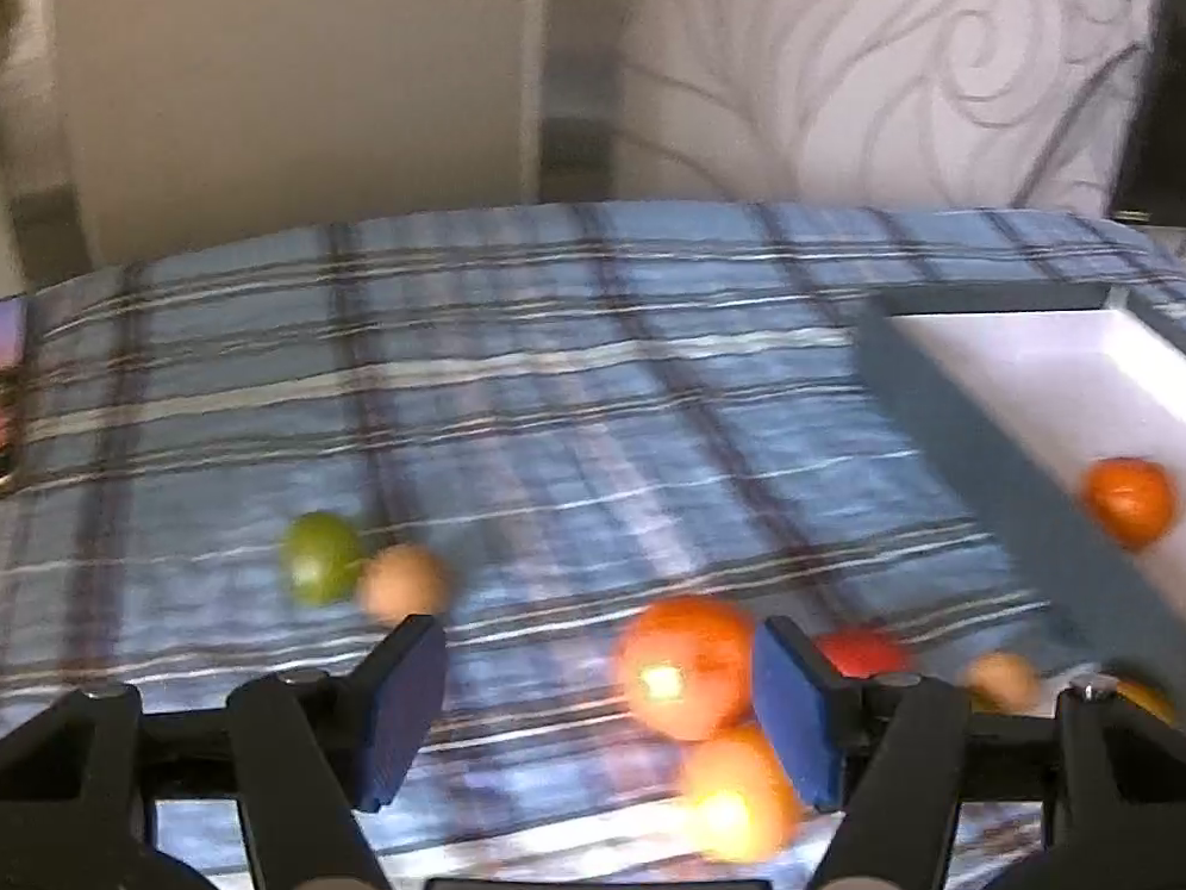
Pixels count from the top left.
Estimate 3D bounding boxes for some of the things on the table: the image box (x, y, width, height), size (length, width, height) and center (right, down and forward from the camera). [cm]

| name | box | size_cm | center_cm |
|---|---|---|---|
| brown egg | [356, 543, 95, 83] | [2.6, 1.6, 2.0] | [-5.5, 4.4, 25.5] |
| green lime | [281, 511, 82, 94] | [2.3, 1.8, 2.1] | [-8.1, 3.7, 26.0] |

